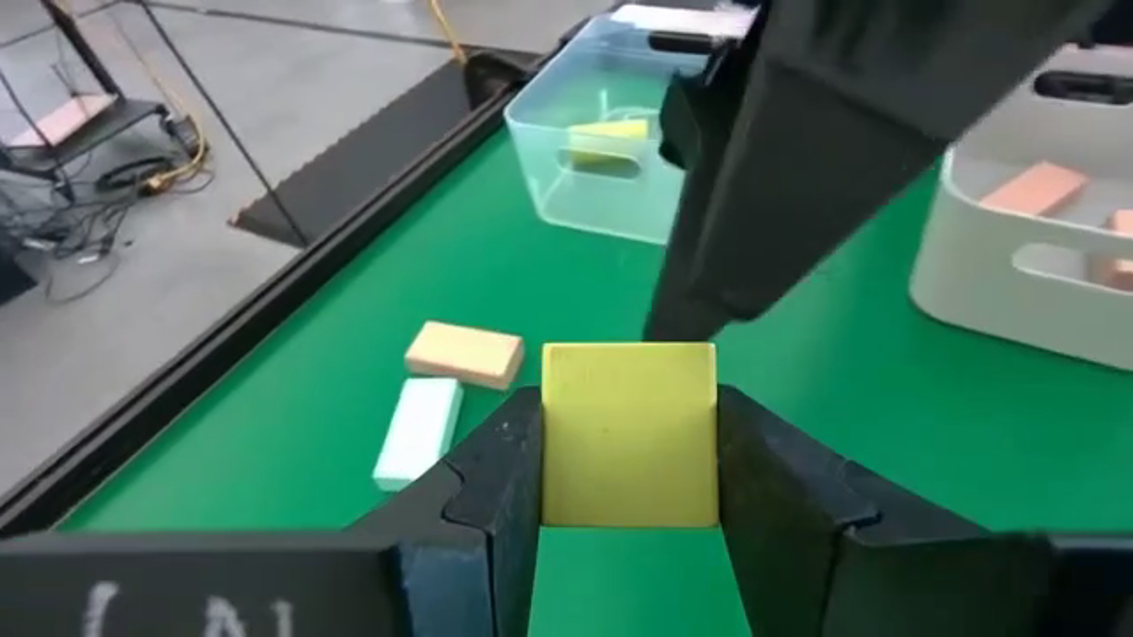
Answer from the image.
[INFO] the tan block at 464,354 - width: 0.03 m
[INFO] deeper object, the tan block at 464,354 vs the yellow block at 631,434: The tan block
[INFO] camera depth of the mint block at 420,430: 0.29 m
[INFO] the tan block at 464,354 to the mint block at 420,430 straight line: 0.05 m
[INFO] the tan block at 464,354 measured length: 0.07 m
